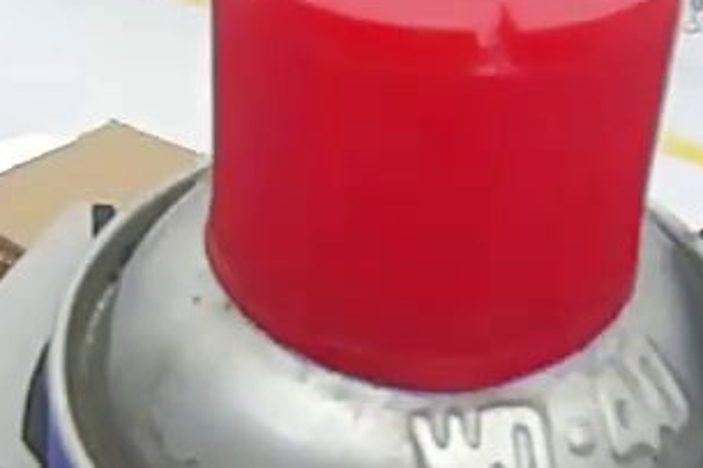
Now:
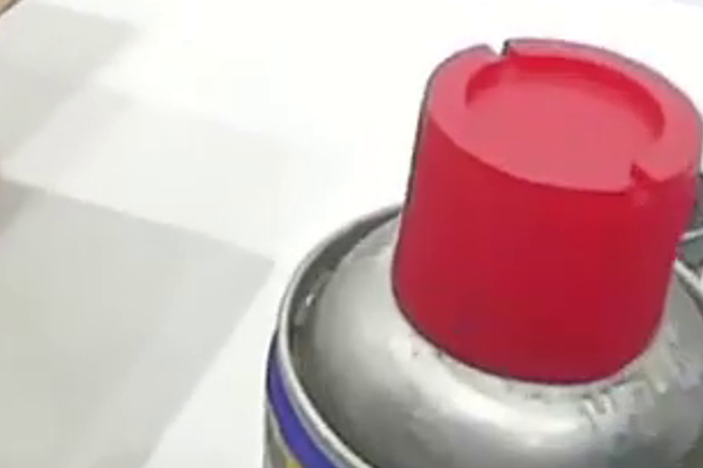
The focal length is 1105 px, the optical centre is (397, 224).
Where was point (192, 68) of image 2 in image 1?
out of view
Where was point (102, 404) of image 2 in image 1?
out of view
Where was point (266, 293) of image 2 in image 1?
out of view
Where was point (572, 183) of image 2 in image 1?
moved
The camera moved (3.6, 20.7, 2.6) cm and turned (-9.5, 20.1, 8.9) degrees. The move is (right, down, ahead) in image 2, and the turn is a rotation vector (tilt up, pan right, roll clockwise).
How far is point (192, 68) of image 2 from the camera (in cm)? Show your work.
In image 1: out of view, so can't triangulate
Estimated depth ≈ 49.5 cm
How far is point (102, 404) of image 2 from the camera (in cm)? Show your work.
In image 1: out of view, so can't triangulate
Estimated depth ≈ 33.7 cm
